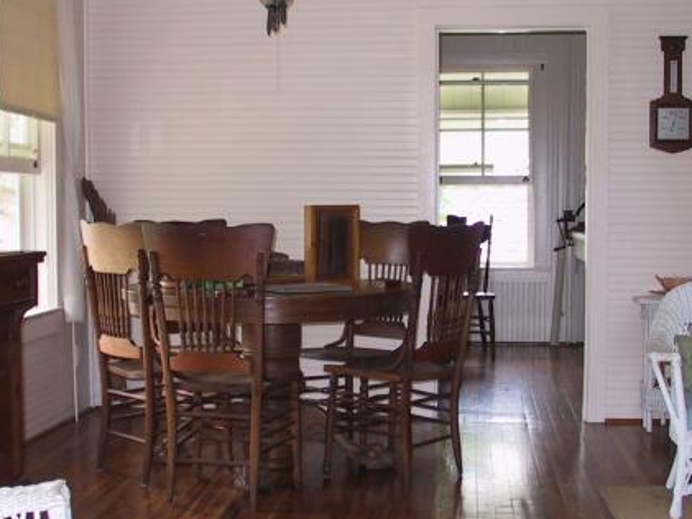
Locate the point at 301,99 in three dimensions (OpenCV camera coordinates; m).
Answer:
(-0.26, -0.92, 6.51)

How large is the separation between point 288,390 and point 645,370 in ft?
7.39

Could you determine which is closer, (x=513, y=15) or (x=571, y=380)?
(x=513, y=15)

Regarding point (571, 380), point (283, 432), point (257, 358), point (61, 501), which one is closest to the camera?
point (61, 501)

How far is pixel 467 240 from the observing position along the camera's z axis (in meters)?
4.78

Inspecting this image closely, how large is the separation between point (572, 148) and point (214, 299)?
5.76m

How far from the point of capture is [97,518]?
4.21 meters

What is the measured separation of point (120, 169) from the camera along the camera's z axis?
663 centimetres

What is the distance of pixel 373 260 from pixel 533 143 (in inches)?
165

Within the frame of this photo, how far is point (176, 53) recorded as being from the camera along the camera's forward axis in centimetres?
656

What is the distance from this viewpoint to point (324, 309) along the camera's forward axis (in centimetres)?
435

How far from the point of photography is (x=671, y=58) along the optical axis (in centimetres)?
616

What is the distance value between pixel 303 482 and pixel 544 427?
5.82 ft

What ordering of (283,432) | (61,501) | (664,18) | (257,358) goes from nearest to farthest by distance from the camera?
(61,501) → (257,358) → (283,432) → (664,18)

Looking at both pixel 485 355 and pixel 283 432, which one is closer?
pixel 283 432

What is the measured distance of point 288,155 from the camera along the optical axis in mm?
6556

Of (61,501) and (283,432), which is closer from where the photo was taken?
(61,501)

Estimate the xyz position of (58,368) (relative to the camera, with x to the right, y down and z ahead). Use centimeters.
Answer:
(-155, 59, 605)

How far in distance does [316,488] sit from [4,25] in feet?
8.70

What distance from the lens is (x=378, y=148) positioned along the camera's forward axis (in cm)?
650

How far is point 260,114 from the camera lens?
21.4 feet

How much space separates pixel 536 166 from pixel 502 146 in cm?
35

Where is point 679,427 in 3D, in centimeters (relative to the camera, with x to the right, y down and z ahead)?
(126, 63, 425)
